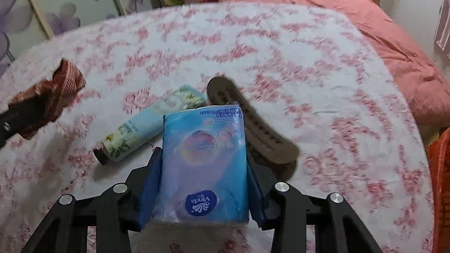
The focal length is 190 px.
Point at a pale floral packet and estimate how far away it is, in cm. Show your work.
Location: (152, 122)
Edge pixels: (140, 111), (157, 136)
Apparent size = √((157 - 140)² + (136 - 111)²) = 30 px
Real size ≈ 2.7 cm
Distance = focal length · real size / apparent size = 190 · 2.7 / 30 = 17.1 cm
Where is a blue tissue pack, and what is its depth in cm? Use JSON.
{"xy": [205, 166], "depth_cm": 9.8}
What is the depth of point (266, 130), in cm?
13.9
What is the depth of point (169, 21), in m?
0.332
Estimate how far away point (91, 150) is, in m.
0.167
